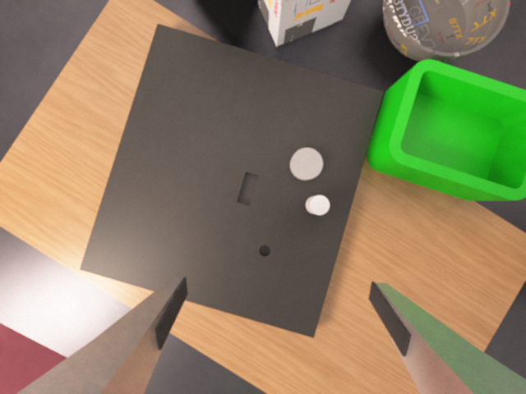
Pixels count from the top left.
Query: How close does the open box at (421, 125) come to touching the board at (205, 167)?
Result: 5 mm
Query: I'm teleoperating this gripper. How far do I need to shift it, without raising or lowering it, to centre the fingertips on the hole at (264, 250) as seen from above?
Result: 10 mm
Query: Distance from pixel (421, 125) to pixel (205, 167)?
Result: 173 mm
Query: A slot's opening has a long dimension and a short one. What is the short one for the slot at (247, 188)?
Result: 10 mm
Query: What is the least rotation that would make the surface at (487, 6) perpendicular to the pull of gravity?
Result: 67°
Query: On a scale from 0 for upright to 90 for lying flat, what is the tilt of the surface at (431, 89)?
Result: 0°
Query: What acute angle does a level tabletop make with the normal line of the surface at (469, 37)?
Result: 36°
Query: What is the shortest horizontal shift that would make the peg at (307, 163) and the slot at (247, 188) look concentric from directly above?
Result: 47 mm
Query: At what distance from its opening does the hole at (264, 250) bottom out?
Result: 5 mm
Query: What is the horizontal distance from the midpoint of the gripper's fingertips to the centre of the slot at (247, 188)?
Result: 58 mm
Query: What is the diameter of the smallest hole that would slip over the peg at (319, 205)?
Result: 14 mm
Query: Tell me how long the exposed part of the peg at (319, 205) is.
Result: 14 mm
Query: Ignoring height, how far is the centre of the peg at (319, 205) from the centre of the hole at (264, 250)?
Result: 51 mm
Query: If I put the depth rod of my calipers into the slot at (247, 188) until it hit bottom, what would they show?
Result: 4 mm
